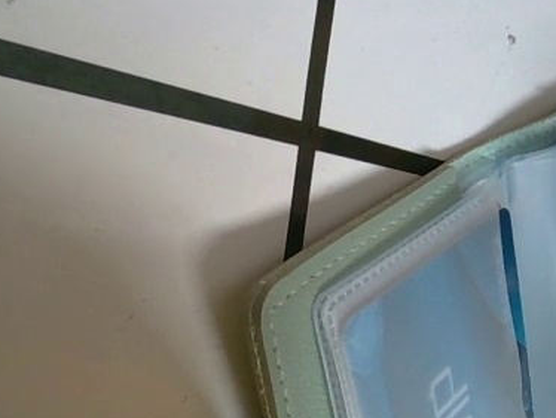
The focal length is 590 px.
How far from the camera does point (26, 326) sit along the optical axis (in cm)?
6.7

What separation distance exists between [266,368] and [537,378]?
82 millimetres

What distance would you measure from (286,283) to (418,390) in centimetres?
3.6

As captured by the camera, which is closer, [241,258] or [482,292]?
[241,258]

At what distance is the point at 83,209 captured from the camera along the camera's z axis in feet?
0.23

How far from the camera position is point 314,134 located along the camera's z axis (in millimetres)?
97

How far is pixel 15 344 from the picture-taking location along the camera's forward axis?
6.6cm

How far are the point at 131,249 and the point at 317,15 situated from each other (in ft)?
0.16

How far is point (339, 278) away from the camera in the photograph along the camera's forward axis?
0.292 feet

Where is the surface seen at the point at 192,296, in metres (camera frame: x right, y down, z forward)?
(-0.012, 0.013, 0.083)

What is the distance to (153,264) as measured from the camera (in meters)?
0.08

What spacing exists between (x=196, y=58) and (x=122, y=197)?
0.071 feet

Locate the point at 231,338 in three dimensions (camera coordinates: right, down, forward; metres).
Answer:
(-0.007, 0.020, 0.088)

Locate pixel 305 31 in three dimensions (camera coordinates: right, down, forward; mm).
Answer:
(4, -27, 95)

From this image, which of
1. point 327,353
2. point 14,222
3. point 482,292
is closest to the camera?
point 14,222

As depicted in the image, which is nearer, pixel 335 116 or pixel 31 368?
pixel 31 368

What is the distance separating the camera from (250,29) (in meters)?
0.09

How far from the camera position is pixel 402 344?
0.10 meters

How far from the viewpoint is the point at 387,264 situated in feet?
0.31

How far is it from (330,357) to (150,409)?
28mm

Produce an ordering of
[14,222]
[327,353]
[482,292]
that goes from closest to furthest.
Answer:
1. [14,222]
2. [327,353]
3. [482,292]

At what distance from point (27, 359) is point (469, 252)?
0.08m

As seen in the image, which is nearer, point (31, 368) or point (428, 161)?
point (31, 368)
